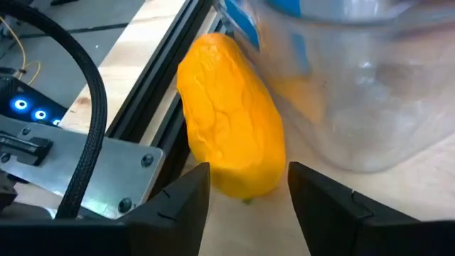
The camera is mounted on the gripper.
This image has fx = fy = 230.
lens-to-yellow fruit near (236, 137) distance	11.5 cm
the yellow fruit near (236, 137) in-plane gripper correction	left 0.7 cm; up 1.2 cm
